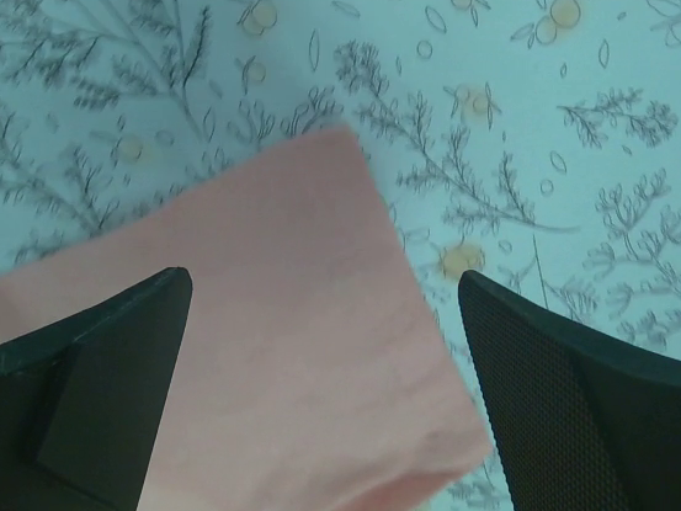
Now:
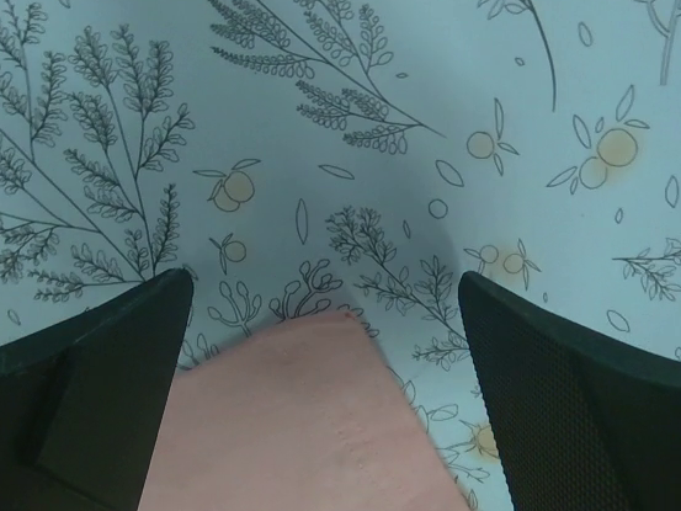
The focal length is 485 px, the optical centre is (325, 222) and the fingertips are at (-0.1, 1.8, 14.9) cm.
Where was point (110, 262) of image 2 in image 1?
[146, 74]
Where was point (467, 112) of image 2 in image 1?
out of view
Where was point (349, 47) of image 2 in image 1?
out of view
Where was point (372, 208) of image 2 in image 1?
[372, 44]
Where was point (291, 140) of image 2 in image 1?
out of view
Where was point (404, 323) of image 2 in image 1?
[391, 150]
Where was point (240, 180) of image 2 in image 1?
[266, 8]
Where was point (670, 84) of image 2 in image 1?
out of view
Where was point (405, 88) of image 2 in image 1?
out of view
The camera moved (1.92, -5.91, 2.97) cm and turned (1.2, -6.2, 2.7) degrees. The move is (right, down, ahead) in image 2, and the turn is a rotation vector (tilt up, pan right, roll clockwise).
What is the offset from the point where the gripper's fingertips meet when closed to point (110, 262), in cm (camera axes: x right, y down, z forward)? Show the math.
Same point in image 1: (146, 74)
Lens distortion: small
Corrected for the turn = (146, 74) rotated by (-1.2, 6.2, -2.7) degrees = (198, 97)
Parallax in y = 97 − 262 = -165 px
Pixels from centre = 97 − 222 = -125 px
Depth = (focal length × move down − pixels from centre × move ahead) / parallax = (485 × (-5.91) − (-125) × 2.97) / (-165) = (-2866.35 − (-371.25)) / (-165) = -2495.1 / (-165) = 15.1 cm
Right of the camera = (x − centre x) × depth / focal length = (110 − 325) × 15.1 / 485 = -6.7 cm
Down from the camera = (y − centre y) × depth / focal length = (262 − 222) × 15.1 / 485 = 1.2 cm
From the fingertips = (right, down, depth) − fingertips = (-6.7, 1.2, 15.1) − (-0.1, 1.8, 14.9) = (-6.6, -0.6, 0.2) cm
Between the fingers? no
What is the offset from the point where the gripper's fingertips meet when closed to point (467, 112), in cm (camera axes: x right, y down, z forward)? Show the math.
Same point in image 1: out of view, so can't triangulate
Estimated depth ≈ 14.0 cm
Right of the camera = (x − centre x) × depth / focal length = (467 − 325) × 14.0 / 485 = 4.1 cm
Down from the camera = (y − centre y) × depth / focal length = (112 − 222) × 14.0 / 485 = -3.2 cm
From the fingertips = (right, down, depth) − fingertips = (4.1, -3.2, 14.0) − (-0.1, 1.8, 14.9) = (4.2, -5.0, -0.9) cm
Between the fingers? no
